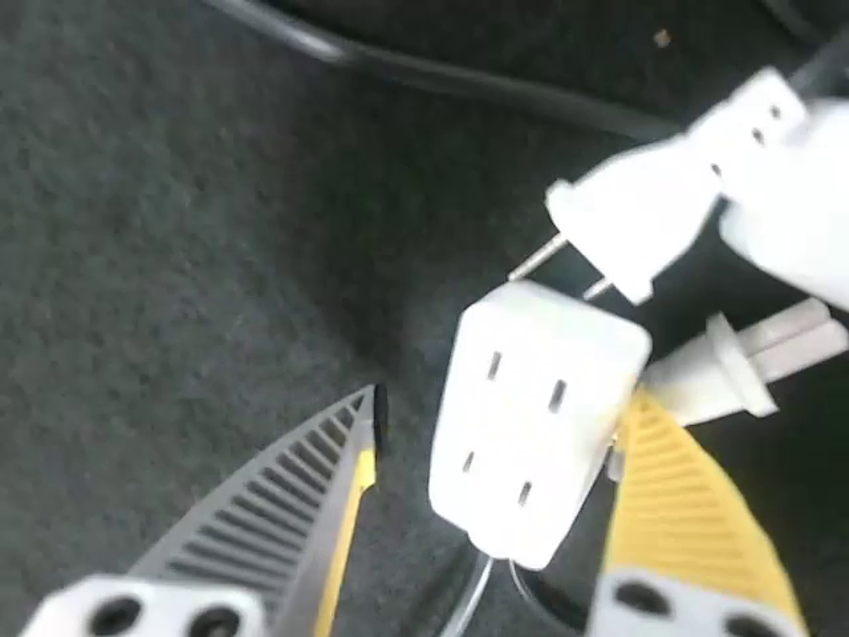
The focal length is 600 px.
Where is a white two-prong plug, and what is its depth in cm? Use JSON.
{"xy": [637, 226], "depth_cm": 10.3}
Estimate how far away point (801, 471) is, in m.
0.137
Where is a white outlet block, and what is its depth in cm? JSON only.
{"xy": [537, 425], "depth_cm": 11.5}
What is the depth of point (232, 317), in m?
0.125
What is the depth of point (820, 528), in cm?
14.4
